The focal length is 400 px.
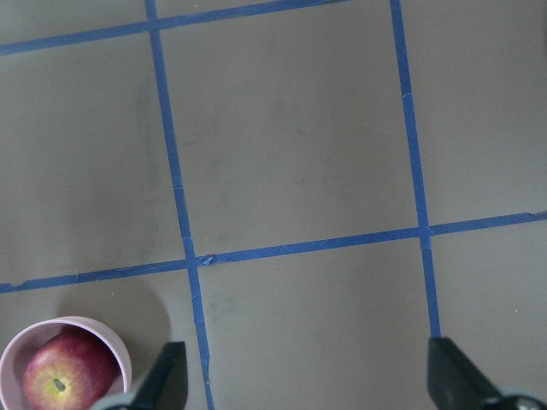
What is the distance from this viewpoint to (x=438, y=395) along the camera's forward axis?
0.449ft

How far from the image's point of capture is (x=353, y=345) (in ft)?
1.32

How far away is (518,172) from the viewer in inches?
15.28

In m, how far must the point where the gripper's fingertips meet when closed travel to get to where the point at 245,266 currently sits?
0.24

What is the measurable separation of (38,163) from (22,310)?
6.06 inches

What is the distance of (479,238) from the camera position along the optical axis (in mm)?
394

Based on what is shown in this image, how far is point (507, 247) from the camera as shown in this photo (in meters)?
0.39

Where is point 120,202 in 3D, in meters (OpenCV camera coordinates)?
(-0.154, -0.004, 0.398)

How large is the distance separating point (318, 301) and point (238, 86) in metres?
0.23

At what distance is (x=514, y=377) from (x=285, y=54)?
0.40m

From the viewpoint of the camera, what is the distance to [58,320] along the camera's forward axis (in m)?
0.37

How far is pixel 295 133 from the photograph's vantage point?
1.280ft

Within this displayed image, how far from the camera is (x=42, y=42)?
38.8 cm

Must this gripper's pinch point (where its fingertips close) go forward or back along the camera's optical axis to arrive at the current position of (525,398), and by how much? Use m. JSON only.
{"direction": "back", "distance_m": 0.057}

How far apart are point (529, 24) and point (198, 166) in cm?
34.8

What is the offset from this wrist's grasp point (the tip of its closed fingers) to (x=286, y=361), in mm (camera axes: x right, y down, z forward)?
(0, 101, 244)

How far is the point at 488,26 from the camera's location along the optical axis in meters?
0.38

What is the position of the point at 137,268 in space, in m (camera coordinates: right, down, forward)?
(-0.140, 0.063, 0.403)

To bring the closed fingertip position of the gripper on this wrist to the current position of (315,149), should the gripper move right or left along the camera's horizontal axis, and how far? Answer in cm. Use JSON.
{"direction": "right", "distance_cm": 2.8}

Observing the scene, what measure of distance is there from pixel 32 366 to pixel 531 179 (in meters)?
0.50

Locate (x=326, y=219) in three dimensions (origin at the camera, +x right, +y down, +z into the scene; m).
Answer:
(0.051, 0.014, 0.395)

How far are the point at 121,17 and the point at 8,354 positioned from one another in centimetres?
33.8
